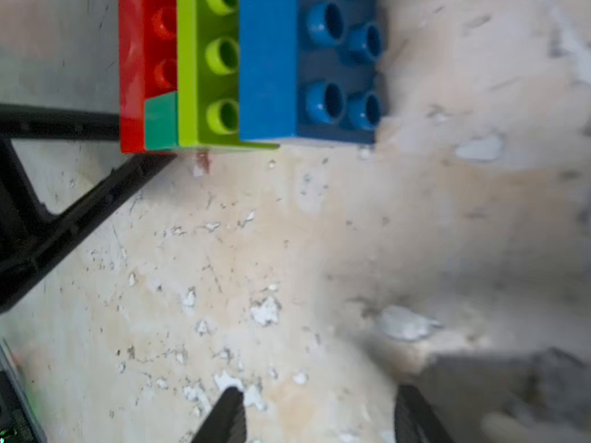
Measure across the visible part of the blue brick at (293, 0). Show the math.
Actual span ≈ 3.4 cm
Edges: (241, 0), (376, 0)
Span in pixels = 376 - 241 = 135 px
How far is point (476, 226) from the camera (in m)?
0.086
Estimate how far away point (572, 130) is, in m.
0.075
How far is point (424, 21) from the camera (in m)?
0.094
